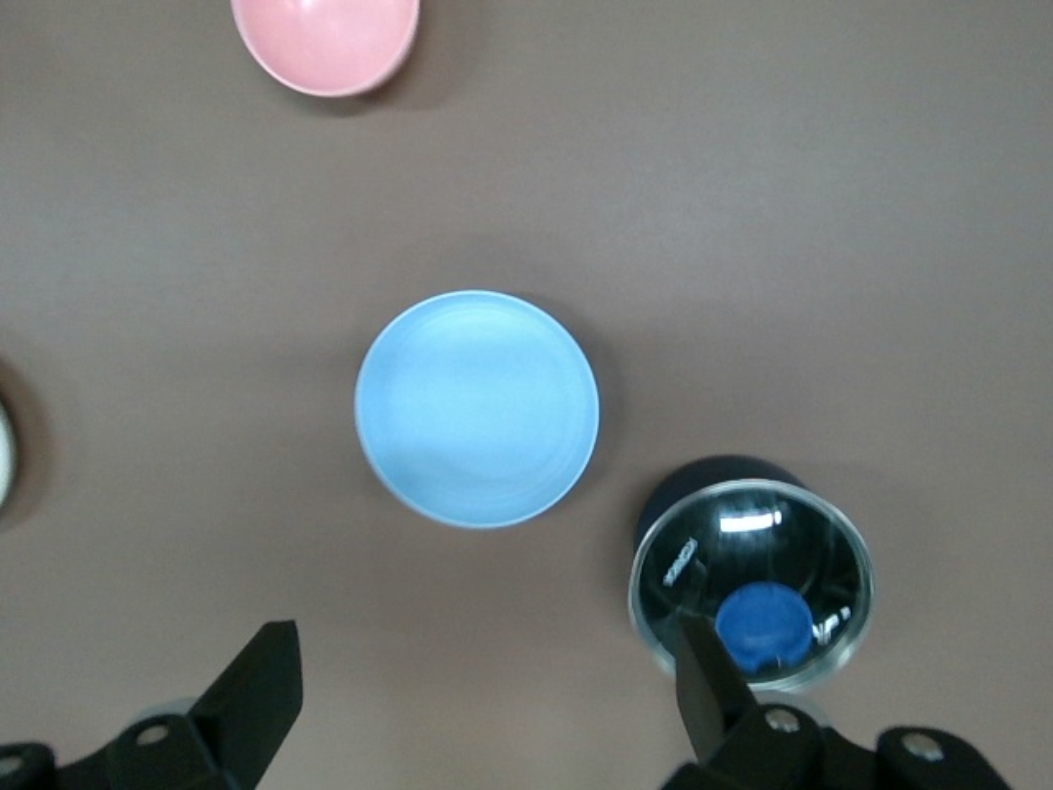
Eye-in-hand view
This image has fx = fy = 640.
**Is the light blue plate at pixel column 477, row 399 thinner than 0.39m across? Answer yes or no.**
Yes.

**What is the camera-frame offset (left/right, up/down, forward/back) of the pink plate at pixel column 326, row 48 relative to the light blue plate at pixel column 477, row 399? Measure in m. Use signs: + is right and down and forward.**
-0.115, -0.275, -0.048

